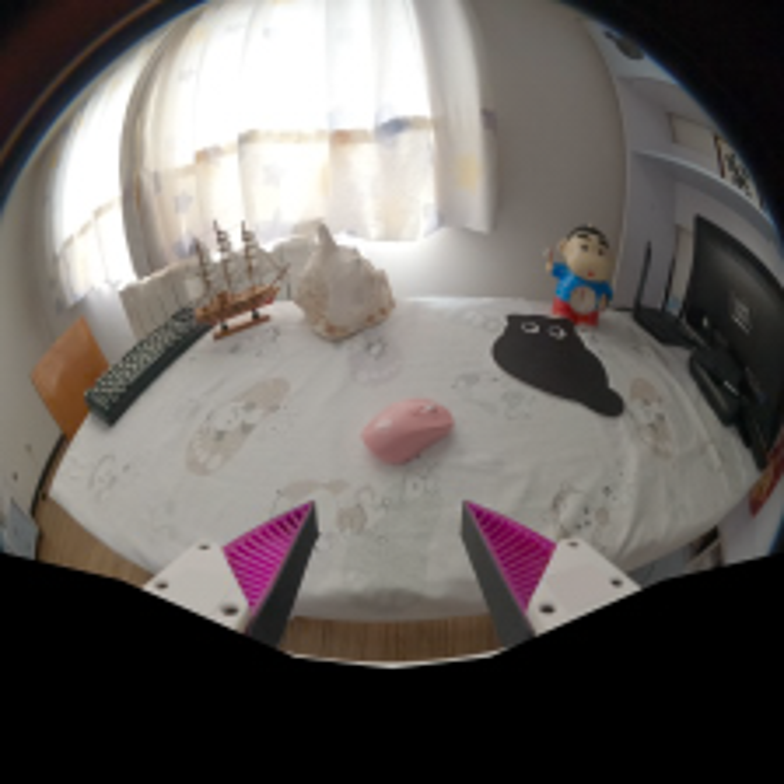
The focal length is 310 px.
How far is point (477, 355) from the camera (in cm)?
49.4
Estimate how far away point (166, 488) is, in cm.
28.6
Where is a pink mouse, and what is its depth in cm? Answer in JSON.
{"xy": [400, 432], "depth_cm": 33.2}
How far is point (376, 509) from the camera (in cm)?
29.2
